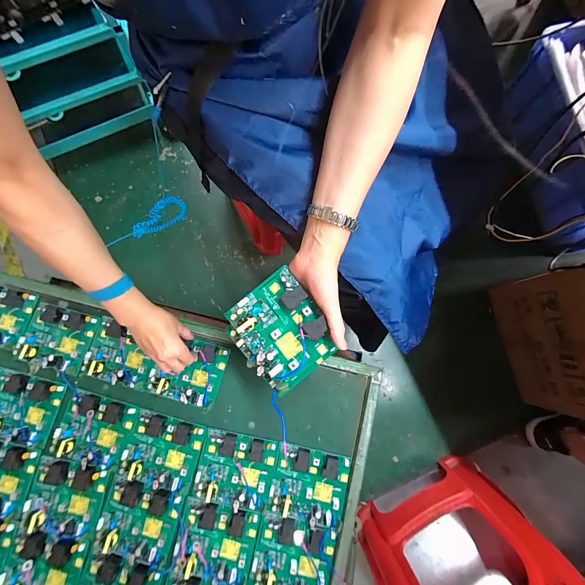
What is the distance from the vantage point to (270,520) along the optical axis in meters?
0.497

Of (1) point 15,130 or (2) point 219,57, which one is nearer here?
(1) point 15,130

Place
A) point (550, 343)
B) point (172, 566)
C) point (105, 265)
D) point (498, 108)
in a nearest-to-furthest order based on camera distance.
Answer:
point (105, 265) < point (172, 566) < point (550, 343) < point (498, 108)

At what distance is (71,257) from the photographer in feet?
1.123

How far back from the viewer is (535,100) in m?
0.866

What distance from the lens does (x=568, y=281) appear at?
62.6 centimetres

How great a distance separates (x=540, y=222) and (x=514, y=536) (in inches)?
32.16

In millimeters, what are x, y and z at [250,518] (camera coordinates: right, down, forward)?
(-72, 389, 498)

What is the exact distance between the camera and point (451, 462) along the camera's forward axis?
0.800 m

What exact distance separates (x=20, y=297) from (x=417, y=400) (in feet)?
3.264

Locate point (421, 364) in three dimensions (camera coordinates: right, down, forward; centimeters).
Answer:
(47.1, 26.4, 105.5)

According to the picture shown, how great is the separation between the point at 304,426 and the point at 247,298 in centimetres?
28.0

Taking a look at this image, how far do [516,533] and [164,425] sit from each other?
0.705m

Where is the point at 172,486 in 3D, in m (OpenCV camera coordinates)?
(-0.208, 0.338, 0.502)

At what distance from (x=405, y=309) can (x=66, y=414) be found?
24.80 inches

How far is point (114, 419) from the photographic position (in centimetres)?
51.0

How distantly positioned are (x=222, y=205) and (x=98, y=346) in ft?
1.905

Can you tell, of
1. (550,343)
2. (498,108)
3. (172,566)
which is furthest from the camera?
(498,108)

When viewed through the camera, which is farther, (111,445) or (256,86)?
(111,445)

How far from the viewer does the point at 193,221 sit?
96.6 cm

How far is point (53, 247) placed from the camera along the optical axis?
32.5 centimetres

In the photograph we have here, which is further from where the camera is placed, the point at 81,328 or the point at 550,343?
the point at 550,343

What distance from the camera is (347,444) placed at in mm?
519
